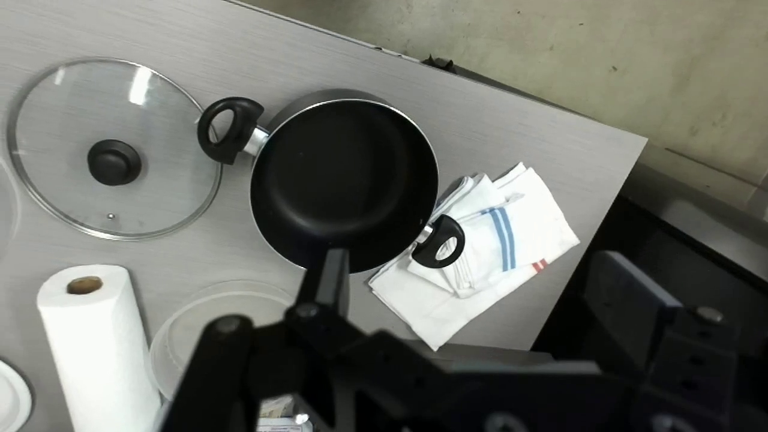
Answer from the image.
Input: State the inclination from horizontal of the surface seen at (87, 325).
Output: 15°
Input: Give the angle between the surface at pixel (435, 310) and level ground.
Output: 9°
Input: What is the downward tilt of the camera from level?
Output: 61°
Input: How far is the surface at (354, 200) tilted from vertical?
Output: 86°
